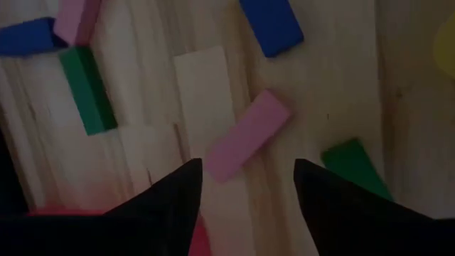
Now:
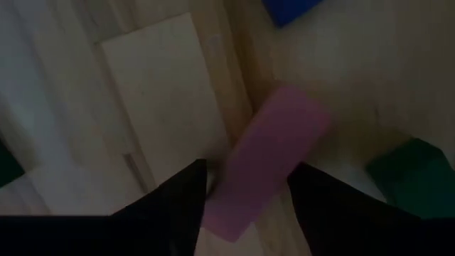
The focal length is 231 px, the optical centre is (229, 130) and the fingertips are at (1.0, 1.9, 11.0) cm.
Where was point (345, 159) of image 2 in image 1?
[308, 146]
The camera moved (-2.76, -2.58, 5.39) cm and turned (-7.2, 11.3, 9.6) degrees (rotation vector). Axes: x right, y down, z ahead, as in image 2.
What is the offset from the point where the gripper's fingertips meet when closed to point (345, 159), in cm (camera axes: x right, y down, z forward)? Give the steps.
Match in image 1: (308, 146)
Lens distortion: small
Corrected for the turn = (308, 146) rotated by (7.2, -11.3, -9.6) degrees = (259, 108)
Shift in x = 259 − 345 = -86 px
Pixels from centre = 259 − 229 = 30 px
Depth = (focal length × move right − pixels from centre × move ahead) ÷ shift = (231 × (-2.76) − 30 × 5.39) ÷ (-86) = (-637.56 − 161.7) ÷ (-86) = -799.26 ÷ (-86) = 9.3 cm
Right of the camera = (x − centre x) × depth ÷ focal length = (345 − 229) × 9.3 ÷ 231 = 4.7 cm
Down from the camera = (y − centre y) × depth ÷ focal length = (159 − 130) × 9.3 ÷ 231 = 1.2 cm
Offset = (right, down, depth) − fingertips = (4.7, 1.2, 9.3) − (1.0, 1.9, 11.0) = (3.7, -0.7, -1.7) cm
Between the fingers? maybe
